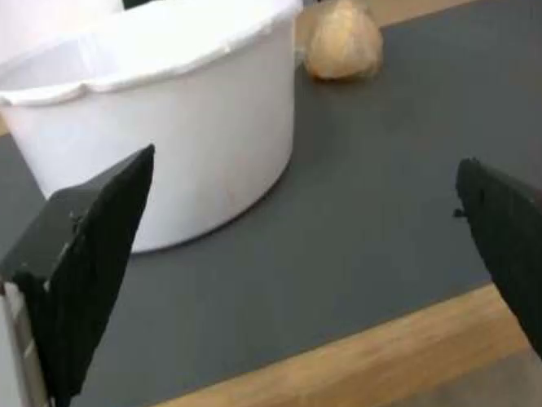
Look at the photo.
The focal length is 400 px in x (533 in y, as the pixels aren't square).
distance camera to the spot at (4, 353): 6.6 centimetres.
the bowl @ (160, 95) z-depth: 19.6 centimetres.
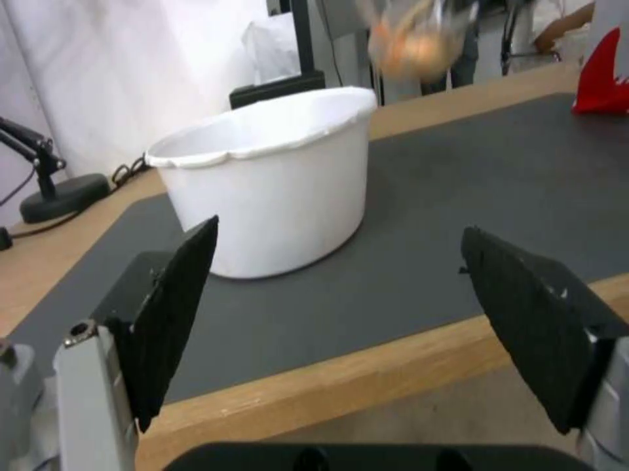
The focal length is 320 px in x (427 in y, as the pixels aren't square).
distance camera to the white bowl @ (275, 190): 23.6 centimetres.
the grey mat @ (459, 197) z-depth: 32.8 centimetres.
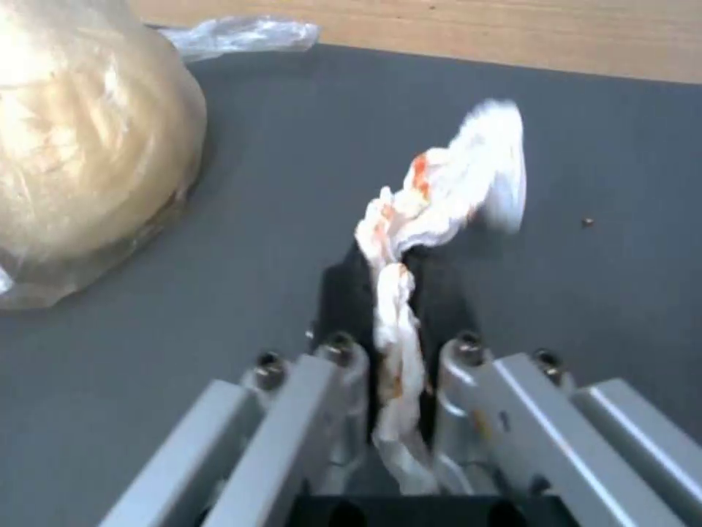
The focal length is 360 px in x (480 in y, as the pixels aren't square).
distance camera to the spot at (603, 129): 17.1 centimetres.
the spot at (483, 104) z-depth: 18.1 centimetres.
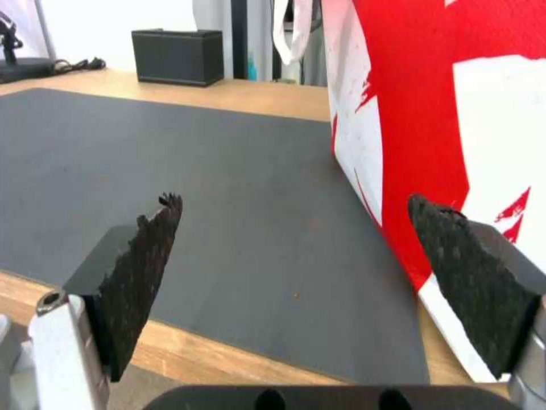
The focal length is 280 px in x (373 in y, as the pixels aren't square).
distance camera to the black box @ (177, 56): 70.0 centimetres.
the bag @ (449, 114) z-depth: 14.2 centimetres.
